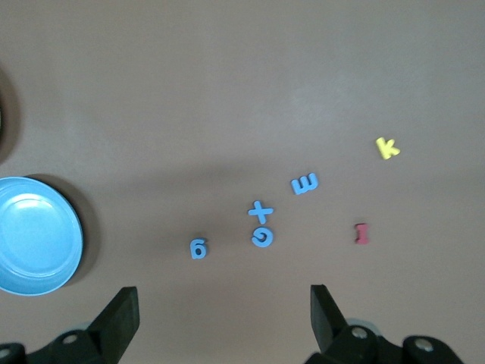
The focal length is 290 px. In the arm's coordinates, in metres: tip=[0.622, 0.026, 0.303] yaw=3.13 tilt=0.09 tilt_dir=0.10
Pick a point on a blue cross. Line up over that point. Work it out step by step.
Blue cross: at (258, 211)
Where the gripper would land: (251, 197)
Gap right in the image ≈ 0.011 m
Gap up in the image ≈ -0.022 m
Image right, in the arm's axes = (cos(yaw), sin(yaw)) = (cos(3.13), sin(3.13)) = (-1.000, 0.012)
Image up, in the arm's axes = (-sin(yaw), cos(yaw)) = (-0.012, -1.000)
Move = gap right × image right + gap up × image up = 0.011 × (-1.000, 0.012) + (-0.022) × (-0.012, -1.000) = (-0.011, 0.022) m
Goal = tip + move = (0.622, 0.026) + (-0.011, 0.022) = (0.611, 0.048) m
Distance to move = √((-0.011)² + 0.022²) = 0.025 m
Lined up before the move (within 0.02 m)? 0.025 ≥ 0.02, so no
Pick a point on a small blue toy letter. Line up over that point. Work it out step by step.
Small blue toy letter: at (301, 186)
Where the gripper would land: (251, 197)
Gap right in the image ≈ 0.077 m
Gap up in the image ≈ 0.018 m
Image right, in the arm's axes = (cos(yaw), sin(yaw)) = (cos(3.13), sin(3.13)) = (-1.000, 0.012)
Image up, in the arm's axes = (-sin(yaw), cos(yaw)) = (-0.012, -1.000)
Move = gap right × image right + gap up × image up = 0.077 × (-1.000, 0.012) + 0.018 × (-0.012, -1.000) = (-0.077, -0.017) m
Goal = tip + move = (0.622, 0.026) + (-0.077, -0.017) = (0.545, 0.009) m
Distance to move = √((-0.077)² + (-0.017)²) = 0.079 m
Lined up before the move (within 0.02 m)? 0.079 ≥ 0.02, so no
